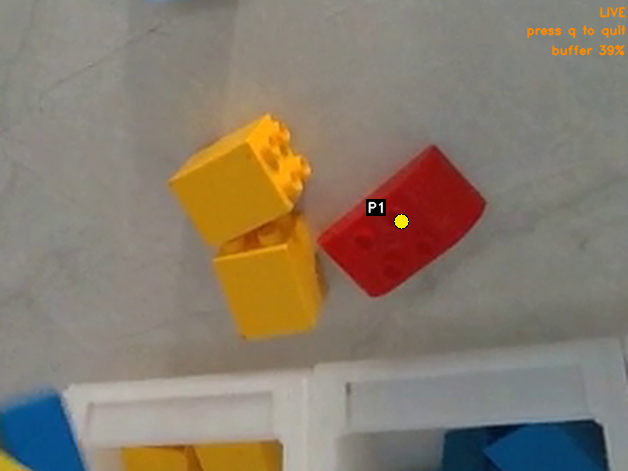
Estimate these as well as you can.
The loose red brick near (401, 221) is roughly 35 mm across.
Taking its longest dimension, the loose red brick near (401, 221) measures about 59 mm.
